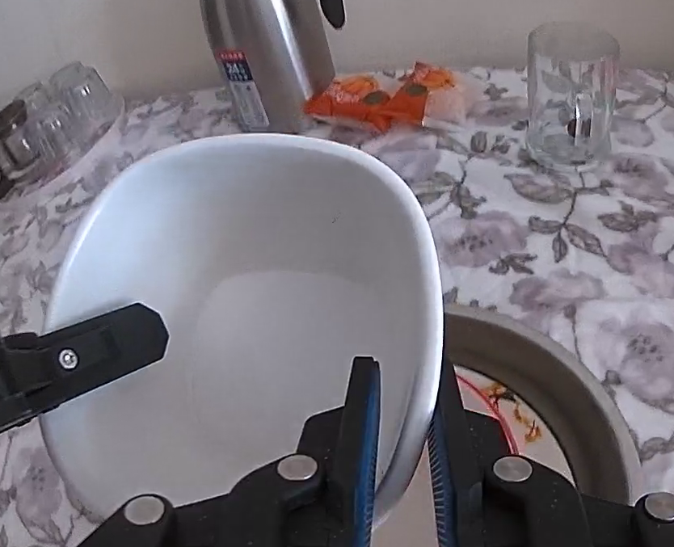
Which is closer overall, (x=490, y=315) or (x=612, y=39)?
(x=490, y=315)

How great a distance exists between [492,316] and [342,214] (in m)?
0.15

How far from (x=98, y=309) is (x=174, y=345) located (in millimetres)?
30

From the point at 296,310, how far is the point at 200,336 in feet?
0.12

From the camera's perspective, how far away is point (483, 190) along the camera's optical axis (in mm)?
410

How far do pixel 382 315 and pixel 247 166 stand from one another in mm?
59

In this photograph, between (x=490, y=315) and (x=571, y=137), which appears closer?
(x=490, y=315)

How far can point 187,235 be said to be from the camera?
0.520 feet

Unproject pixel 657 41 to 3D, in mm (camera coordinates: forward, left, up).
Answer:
(468, -389, 284)

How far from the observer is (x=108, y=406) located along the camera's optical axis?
0.14 m

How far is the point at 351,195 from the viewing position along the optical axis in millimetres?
137

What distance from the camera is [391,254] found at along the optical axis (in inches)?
5.23

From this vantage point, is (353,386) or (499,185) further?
(499,185)

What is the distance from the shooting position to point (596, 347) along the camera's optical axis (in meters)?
0.29

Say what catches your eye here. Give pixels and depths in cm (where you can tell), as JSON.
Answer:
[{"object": "glass mug", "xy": [569, 99]}, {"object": "steel thermos jug", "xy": [263, 12], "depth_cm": 44.4}, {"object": "steel dish", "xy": [592, 423], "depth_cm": 21.0}]

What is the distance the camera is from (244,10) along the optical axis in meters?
0.44

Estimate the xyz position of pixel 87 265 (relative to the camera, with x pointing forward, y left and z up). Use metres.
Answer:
(0.139, 0.077, 0.001)

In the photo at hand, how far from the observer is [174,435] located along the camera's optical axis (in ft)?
0.48
